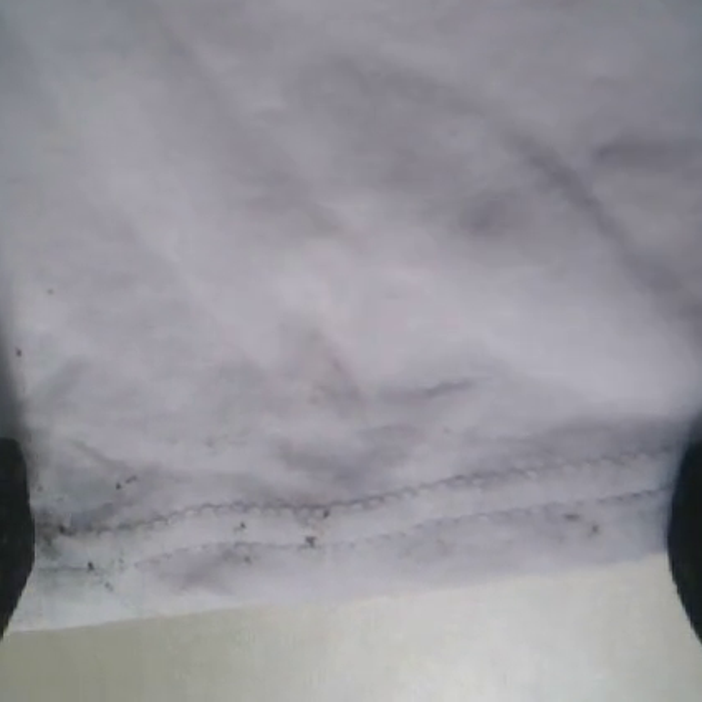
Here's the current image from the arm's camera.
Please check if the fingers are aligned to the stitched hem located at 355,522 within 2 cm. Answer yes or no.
yes

